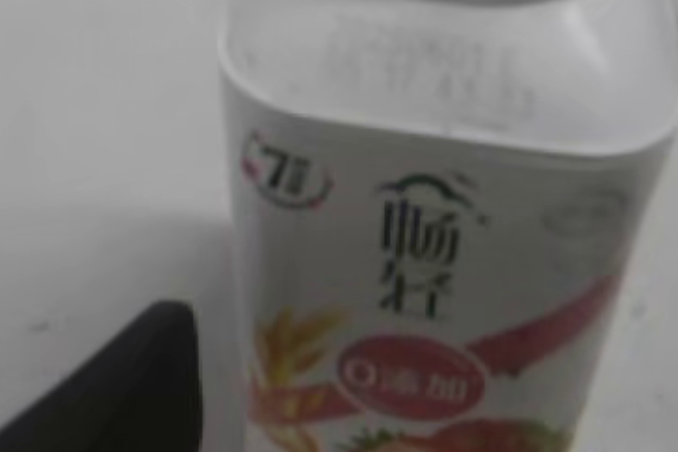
| distance from fingertips to the small white squarish plastic bottle seen at 452,239 | 0.021 meters |
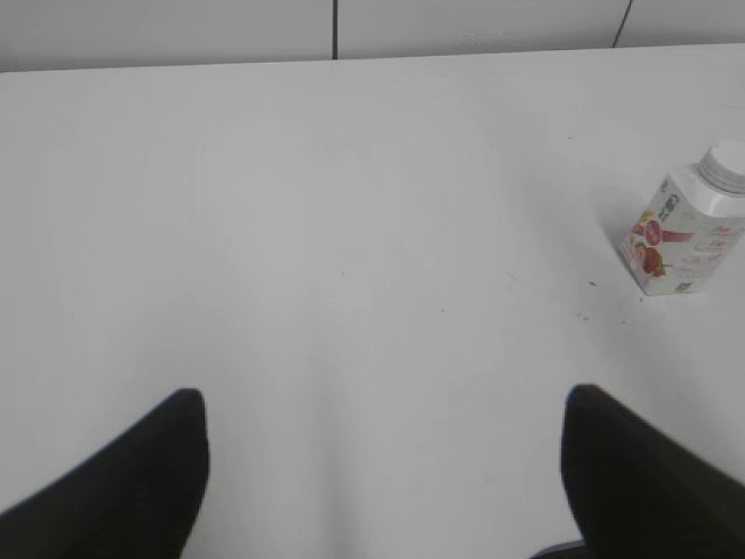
| distance from fingertips to the cap | 0.334 meters |
